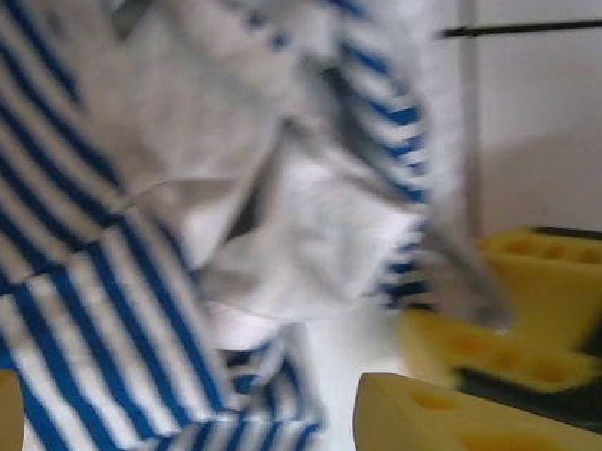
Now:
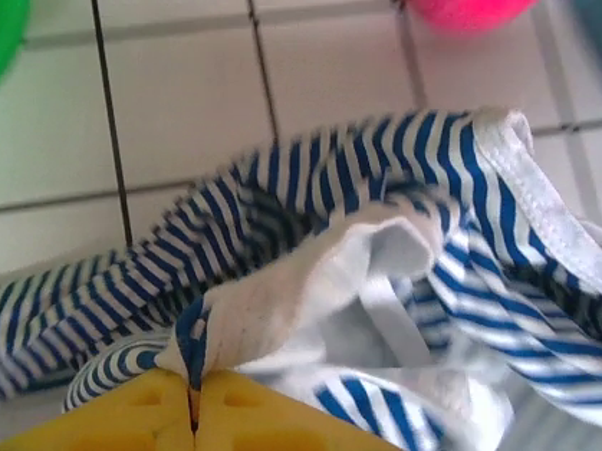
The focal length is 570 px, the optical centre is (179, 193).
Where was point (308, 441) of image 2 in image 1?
on the gripper
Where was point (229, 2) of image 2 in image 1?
out of view
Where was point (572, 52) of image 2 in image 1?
out of view
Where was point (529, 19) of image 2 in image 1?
out of view
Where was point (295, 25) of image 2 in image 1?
out of view
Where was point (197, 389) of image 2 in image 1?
on the gripper
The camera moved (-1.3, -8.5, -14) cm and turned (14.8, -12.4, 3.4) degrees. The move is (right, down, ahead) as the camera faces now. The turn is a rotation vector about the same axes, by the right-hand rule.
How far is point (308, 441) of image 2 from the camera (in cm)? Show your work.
Match in image 1: it moves with the camera, so can't triangulate
Depth by eye: about 7.0 cm
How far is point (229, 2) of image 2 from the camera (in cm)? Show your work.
Match in image 1: out of view, so can't triangulate
Depth by eye: about 36.5 cm
